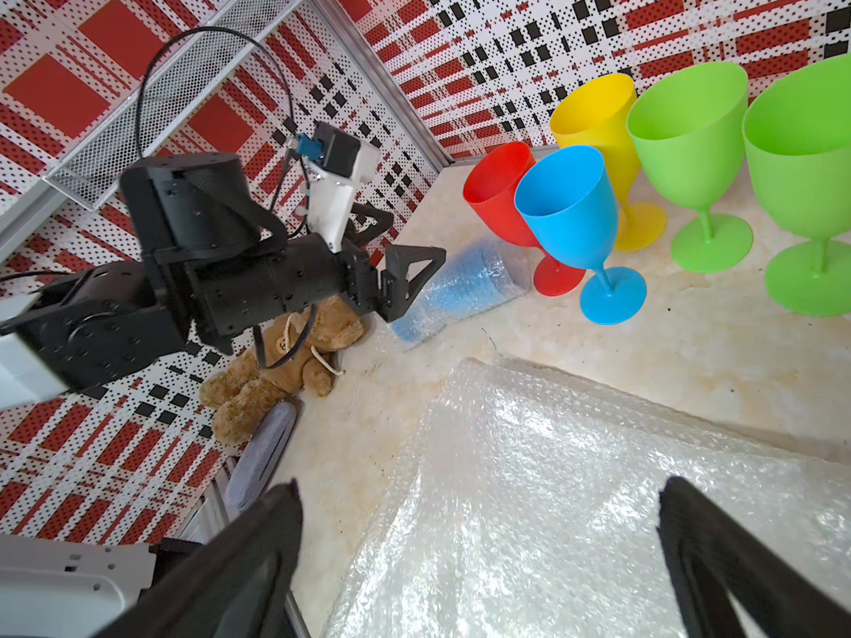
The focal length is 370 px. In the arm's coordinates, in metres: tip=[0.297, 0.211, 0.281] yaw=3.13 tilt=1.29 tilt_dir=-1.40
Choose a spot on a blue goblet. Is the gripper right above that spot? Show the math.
Blue goblet: at (578, 219)
Spot straight below the gripper: (673, 627)
Gap right in the picture ≈ 0.035 m, after correcting for the viewing angle (in raw pixels, the point is left of the landing spot)
Gap up in the picture ≈ 0.231 m
Picture right, in the arm's axes = (cos(yaw), sin(yaw)) = (cos(3.13), sin(3.13)) = (-1.000, 0.012)
Picture up, in the arm's axes = (-sin(yaw), cos(yaw)) = (-0.012, -1.000)
Move = gap right × picture right + gap up × picture up = 0.035 × (-1.000, 0.012) + 0.231 × (-0.012, -1.000) = (-0.038, -0.231) m
New position = tip + move = (0.297, 0.211) + (-0.038, -0.231) = (0.259, -0.020) m
Length of the move = √((-0.038)² + (-0.231)²) = 0.234 m
Lined up (within 0.02 m)? 0.234 ≥ 0.02, so no
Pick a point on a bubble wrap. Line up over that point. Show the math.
Bubble wrap: at (483, 276)
Spot straight below the gripper: (673, 627)
Gap right in the picture ≈ -0.115 m
Gap up in the picture ≈ 0.349 m
Picture right, in the arm's axes = (cos(yaw), sin(yaw)) = (cos(3.13), sin(3.13)) = (-1.000, 0.012)
Picture up, in the arm's axes = (-sin(yaw), cos(yaw)) = (-0.012, -1.000)
Move = gap right × picture right + gap up × picture up = -0.115 × (-1.000, 0.012) + 0.349 × (-0.012, -1.000) = (0.111, -0.350) m
New position = tip + move = (0.297, 0.211) + (0.111, -0.350) = (0.408, -0.139) m
Length of the move = √(0.111² + (-0.350)²) = 0.367 m
Lined up to begin with (within 0.02 m)? 0.367 ≥ 0.02, so no
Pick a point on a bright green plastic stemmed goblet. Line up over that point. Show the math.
Bright green plastic stemmed goblet: at (832, 127)
Spot straight below the gripper: (673, 627)
Gap right in the picture ≈ 0.206 m
Gap up in the picture ≈ 0.228 m
Picture right, in the arm's axes = (cos(yaw), sin(yaw)) = (cos(3.13), sin(3.13)) = (-1.000, 0.012)
Picture up, in the arm's axes = (-sin(yaw), cos(yaw)) = (-0.012, -1.000)
Move = gap right × picture right + gap up × picture up = 0.206 × (-1.000, 0.012) + 0.228 × (-0.012, -1.000) = (-0.209, -0.226) m
New position = tip + move = (0.297, 0.211) + (-0.209, -0.226) = (0.088, -0.015) m
Length of the move = √((-0.209)² + (-0.226)²) = 0.308 m
Lined up to begin with (within 0.02 m)? 0.308 ≥ 0.02, so no
